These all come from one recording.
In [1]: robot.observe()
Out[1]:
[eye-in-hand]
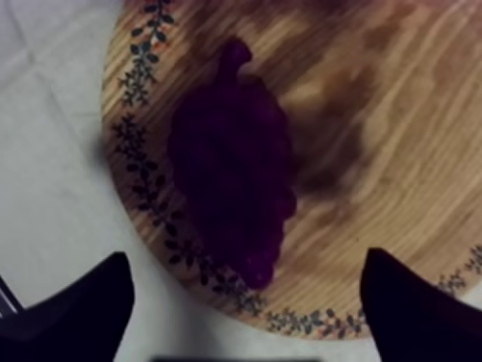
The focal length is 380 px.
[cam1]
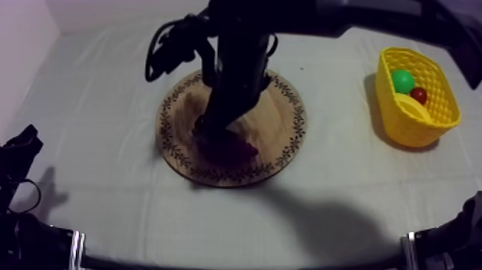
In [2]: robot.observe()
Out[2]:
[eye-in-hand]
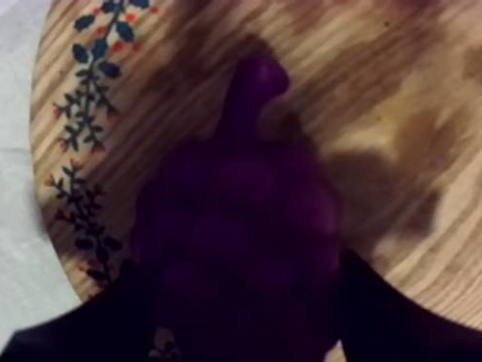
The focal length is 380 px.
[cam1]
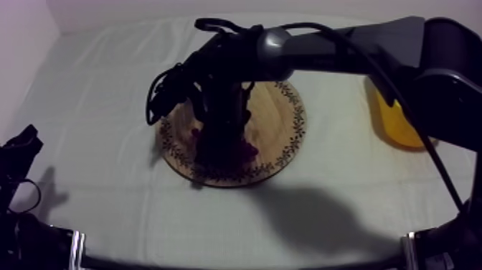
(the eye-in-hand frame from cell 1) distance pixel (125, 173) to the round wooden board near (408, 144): 0.173 metres
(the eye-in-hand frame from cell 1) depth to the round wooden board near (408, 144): 0.214 metres
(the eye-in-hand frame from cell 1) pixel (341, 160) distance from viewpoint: 0.218 metres
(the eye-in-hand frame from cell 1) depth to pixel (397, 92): 0.208 metres
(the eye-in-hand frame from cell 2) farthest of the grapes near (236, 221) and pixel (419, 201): pixel (419, 201)
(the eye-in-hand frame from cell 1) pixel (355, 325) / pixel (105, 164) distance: 0.196 metres
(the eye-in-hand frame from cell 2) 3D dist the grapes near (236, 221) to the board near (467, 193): 0.102 metres
